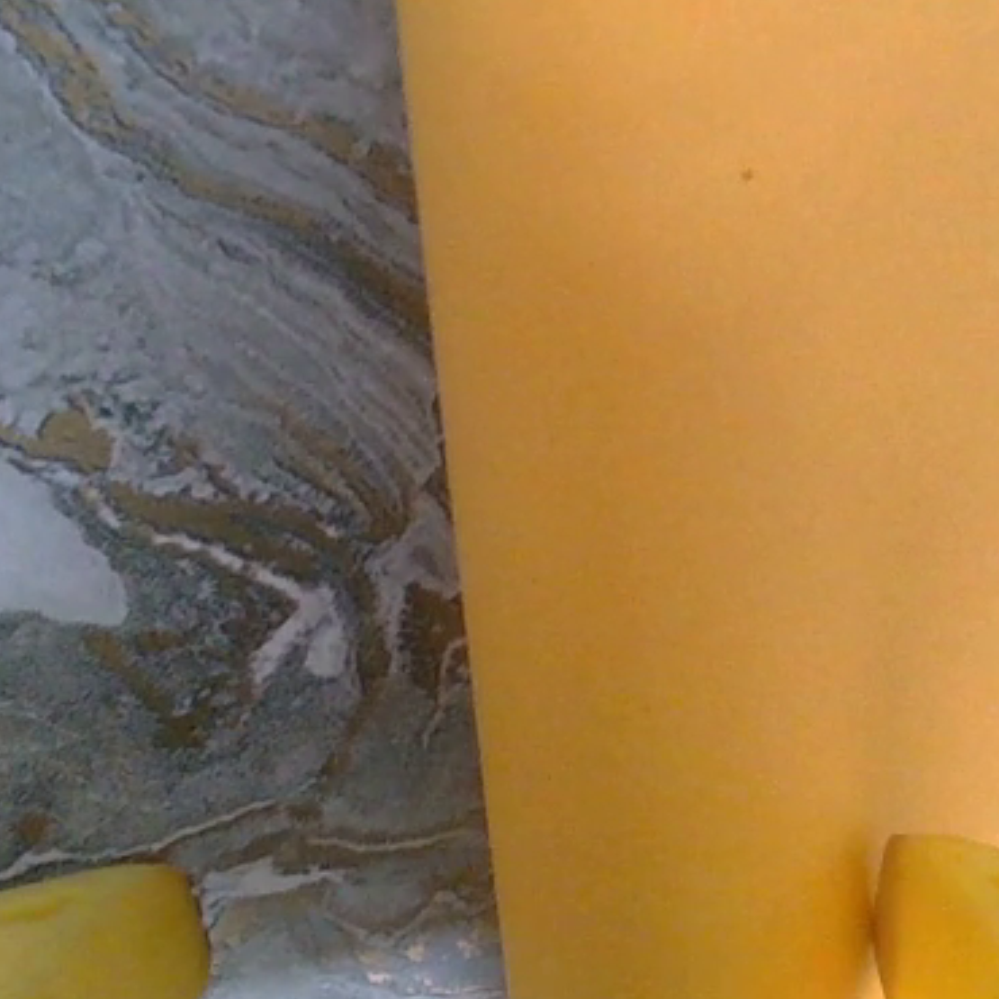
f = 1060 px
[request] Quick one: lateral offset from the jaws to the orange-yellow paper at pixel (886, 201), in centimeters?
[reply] 3 cm right
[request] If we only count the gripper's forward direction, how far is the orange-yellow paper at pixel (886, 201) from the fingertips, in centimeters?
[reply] 2 cm
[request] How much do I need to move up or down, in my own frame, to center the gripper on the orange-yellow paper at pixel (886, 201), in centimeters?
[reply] 6 cm up
